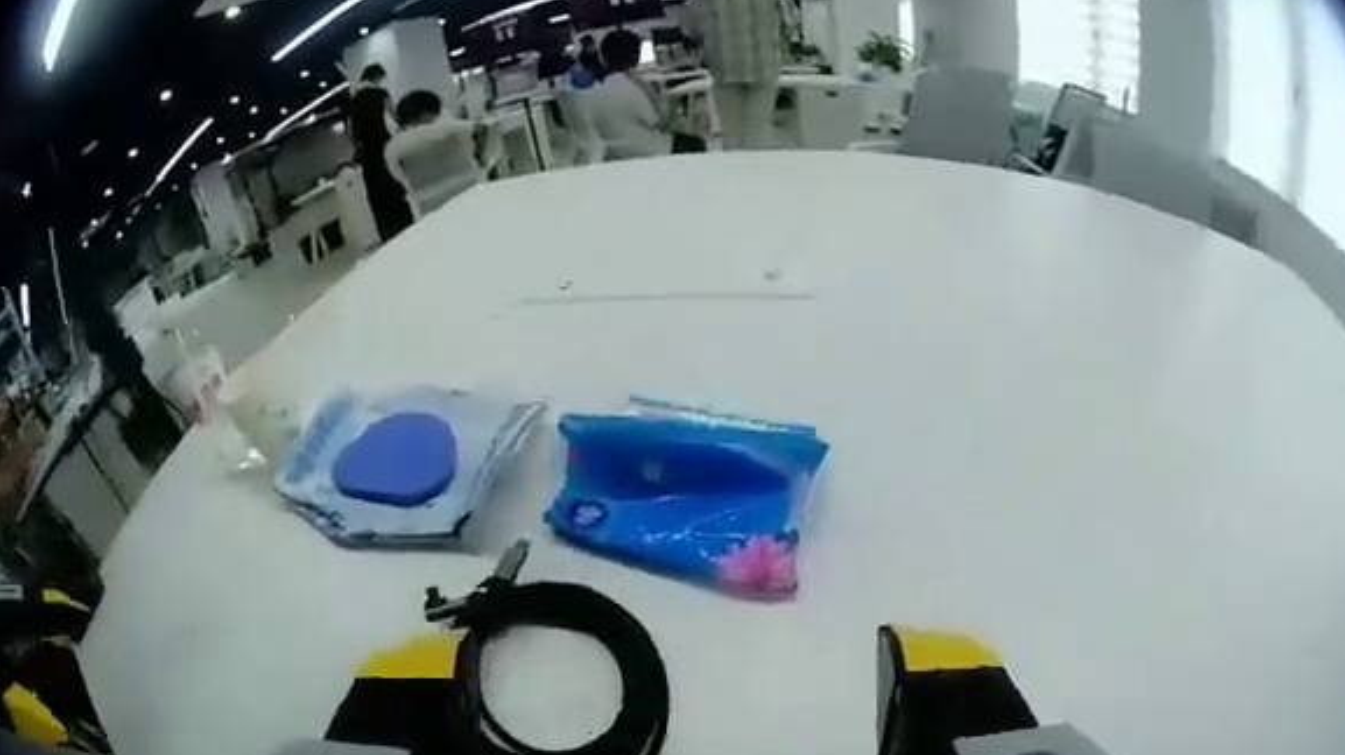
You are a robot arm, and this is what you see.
Prompt: If the camera photo were rotated 360 degrees, which side of the bright blue tissue pack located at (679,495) would the blue disc appear on: left or right?
(A) right
(B) left
Response: (B)

Prompt: A person stands opposite the camera, facing it. Is 'reach right from the bright blue tissue pack' the right advice for getting the blue disc?
(A) no
(B) yes
Response: (B)

